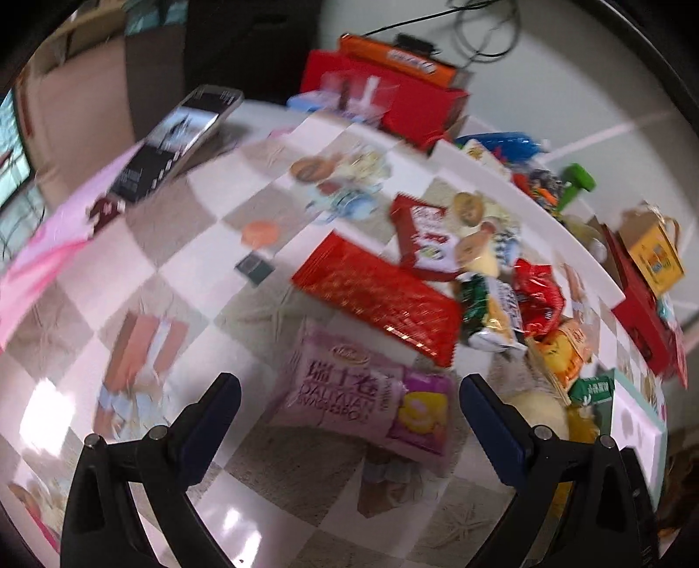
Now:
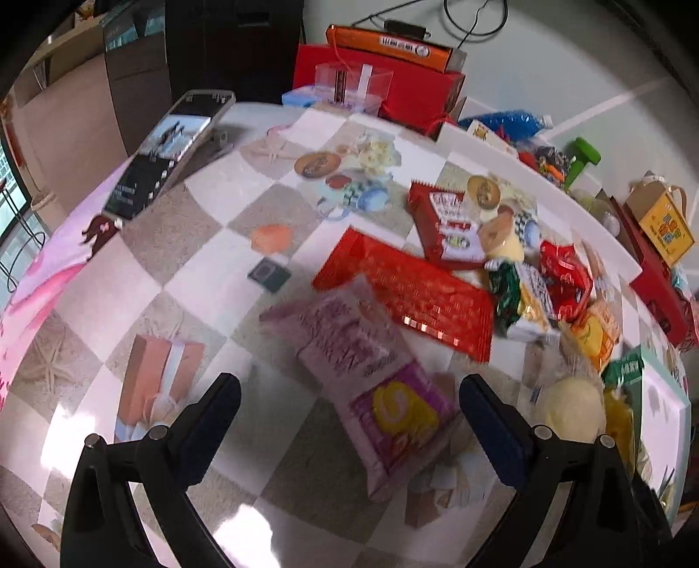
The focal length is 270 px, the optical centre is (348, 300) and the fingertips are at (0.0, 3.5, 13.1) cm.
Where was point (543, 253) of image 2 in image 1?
[517, 270]
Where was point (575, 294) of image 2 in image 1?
[545, 311]
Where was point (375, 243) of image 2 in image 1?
[354, 248]
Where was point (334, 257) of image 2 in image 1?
[315, 257]
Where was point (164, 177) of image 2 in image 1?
[168, 167]
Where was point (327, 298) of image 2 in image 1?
[304, 294]
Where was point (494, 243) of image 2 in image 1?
[469, 257]
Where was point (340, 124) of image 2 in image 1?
[338, 133]
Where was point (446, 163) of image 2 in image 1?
[435, 178]
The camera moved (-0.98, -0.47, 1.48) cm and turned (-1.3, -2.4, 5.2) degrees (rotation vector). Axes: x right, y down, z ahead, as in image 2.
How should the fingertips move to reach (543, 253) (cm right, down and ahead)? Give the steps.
In image 1: (517, 270)
Lens distortion: too large to triangulate
Depth by eye: about 17.2 cm
Right of the camera: about 15.6 cm
Down from the camera: about -3.8 cm
From the fingertips = (right, down, depth) - fingertips = (15.6, -3.8, 17.2) - (0.0, 3.5, 13.1) = (15.6, -7.3, 4.1) cm
Is that point where the fingertips would close? no
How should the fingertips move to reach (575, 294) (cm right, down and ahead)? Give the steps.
In image 1: (545, 311)
Lens distortion: too large to triangulate
Depth by eye: about 15.7 cm
Right of the camera: about 18.0 cm
Down from the camera: about -0.5 cm
From the fingertips = (right, down, depth) - fingertips = (18.0, -0.5, 15.7) - (0.0, 3.5, 13.1) = (18.0, -4.0, 2.6) cm
Is that point where the fingertips would close? no
